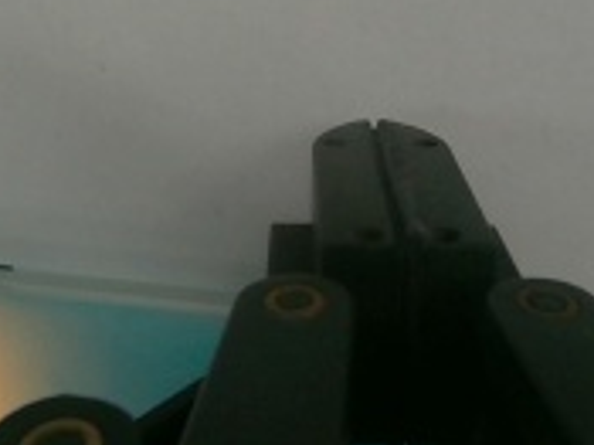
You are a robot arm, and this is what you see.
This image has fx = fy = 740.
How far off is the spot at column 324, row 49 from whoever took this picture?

4.4 inches.

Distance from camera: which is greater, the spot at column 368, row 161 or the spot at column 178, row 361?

The spot at column 178, row 361.

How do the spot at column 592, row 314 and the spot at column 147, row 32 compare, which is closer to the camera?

The spot at column 592, row 314.

